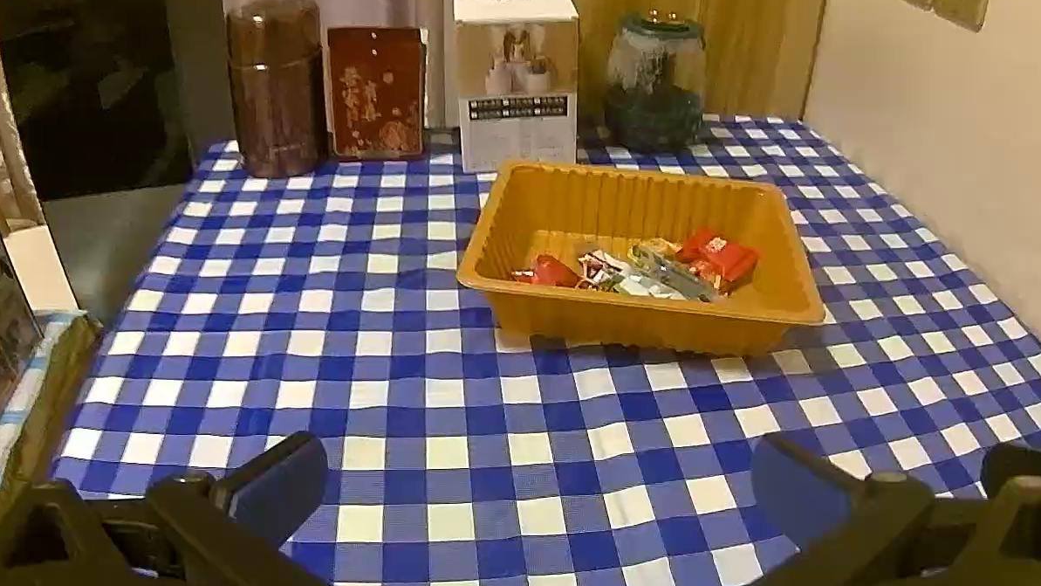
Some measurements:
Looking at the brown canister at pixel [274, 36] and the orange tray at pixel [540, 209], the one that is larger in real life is the orange tray.
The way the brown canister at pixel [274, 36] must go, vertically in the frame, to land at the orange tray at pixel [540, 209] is down.
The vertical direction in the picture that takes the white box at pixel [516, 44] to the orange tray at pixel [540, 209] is down.
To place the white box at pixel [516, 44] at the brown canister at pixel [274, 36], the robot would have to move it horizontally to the left in the image.
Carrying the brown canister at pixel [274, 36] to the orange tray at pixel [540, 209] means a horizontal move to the right in the frame.
